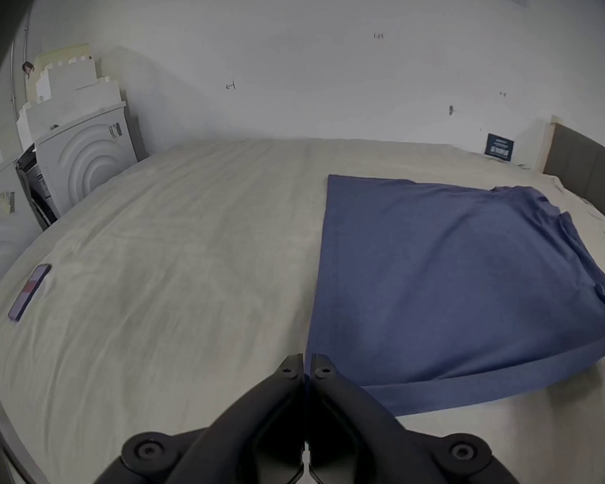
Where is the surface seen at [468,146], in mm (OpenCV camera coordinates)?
(760, -457, 821)

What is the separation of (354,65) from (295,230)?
0.838 metres

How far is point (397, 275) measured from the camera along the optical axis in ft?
0.787

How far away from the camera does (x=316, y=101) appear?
857 mm

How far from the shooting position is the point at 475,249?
261mm

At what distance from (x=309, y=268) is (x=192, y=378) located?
17.7cm

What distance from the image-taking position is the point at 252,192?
441 millimetres

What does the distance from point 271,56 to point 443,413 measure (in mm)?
1143

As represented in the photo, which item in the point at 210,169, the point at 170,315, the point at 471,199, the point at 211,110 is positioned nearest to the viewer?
the point at 170,315

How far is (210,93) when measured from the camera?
0.878 meters

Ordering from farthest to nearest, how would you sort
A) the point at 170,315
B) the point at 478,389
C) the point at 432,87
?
the point at 432,87, the point at 170,315, the point at 478,389

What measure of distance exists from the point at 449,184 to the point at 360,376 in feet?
1.649

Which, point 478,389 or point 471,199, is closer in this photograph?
point 478,389

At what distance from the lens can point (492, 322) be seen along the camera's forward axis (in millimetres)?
178

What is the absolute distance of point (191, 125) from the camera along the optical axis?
98.5 centimetres

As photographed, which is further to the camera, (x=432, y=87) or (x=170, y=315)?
(x=432, y=87)

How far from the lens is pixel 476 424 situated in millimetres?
112

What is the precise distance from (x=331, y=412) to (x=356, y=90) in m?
1.028

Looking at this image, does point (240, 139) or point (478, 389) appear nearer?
point (478, 389)

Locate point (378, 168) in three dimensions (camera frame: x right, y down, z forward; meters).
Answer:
(0.190, -0.187, 0.540)

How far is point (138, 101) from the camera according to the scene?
2.965 ft

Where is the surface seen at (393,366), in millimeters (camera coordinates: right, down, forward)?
(78, 105, 165)

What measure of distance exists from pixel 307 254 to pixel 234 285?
10.0 centimetres
